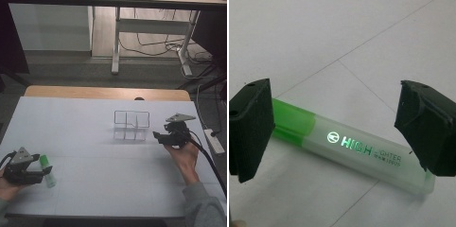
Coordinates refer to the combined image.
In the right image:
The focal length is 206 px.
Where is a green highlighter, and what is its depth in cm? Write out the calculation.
Pixel: (348, 146)
Endpoints: (344, 164), (359, 129)
Size in the image = √((359 - 344)² + (164 - 129)²) = 38 px
Actual size ≈ 2.4 cm
Distance = focal length × actual size / size in the image = 206 × 2.4 / 38 = 13.0 cm
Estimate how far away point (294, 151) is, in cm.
13.9
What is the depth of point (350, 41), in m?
0.188
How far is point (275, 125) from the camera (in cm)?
13.4
